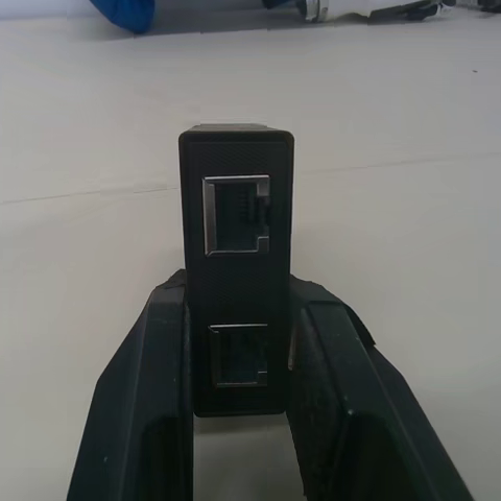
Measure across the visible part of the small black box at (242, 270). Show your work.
Physical size ≈ 2.0 cm
Opposite edges: (186, 270), (289, 270)
Size in the image = 289 - 186 = 103 px
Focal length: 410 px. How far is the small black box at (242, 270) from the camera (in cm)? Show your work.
Distance from the camera = focal length · physical size / size in the image = 410 · 2.0 / 103 = 8.0 cm
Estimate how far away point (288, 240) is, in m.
0.08
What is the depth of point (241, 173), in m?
0.08
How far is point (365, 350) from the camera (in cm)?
6.7
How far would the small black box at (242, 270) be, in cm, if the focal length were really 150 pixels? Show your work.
Distance from the camera = focal length · physical size / size in the image = 150 · 2.0 / 103 = 2.9 cm
